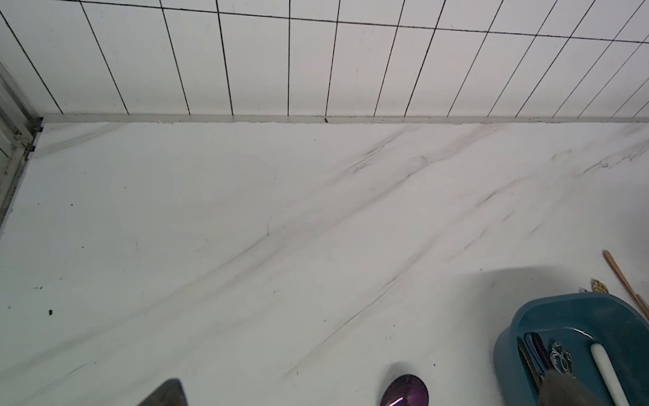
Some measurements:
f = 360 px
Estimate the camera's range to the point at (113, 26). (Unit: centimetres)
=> The distance from the camera to the point at (113, 26) is 41.0 cm.
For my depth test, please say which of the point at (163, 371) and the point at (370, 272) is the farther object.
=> Of the point at (163, 371) and the point at (370, 272), the more distant from the viewpoint is the point at (370, 272).
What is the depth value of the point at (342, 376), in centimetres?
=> The picture puts the point at (342, 376) at a depth of 35.5 cm.
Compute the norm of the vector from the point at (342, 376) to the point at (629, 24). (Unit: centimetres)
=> Straight-line distance, the point at (342, 376) to the point at (629, 24): 59.2 cm.
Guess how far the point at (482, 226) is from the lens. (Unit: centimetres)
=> From the lens, the point at (482, 226) is about 45.7 cm away.
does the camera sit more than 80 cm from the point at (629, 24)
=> No
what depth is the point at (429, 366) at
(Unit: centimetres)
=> From the lens, the point at (429, 366) is about 36.8 cm away.
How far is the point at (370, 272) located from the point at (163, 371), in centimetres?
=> The point at (163, 371) lies at a distance from the point at (370, 272) of about 21.7 cm.
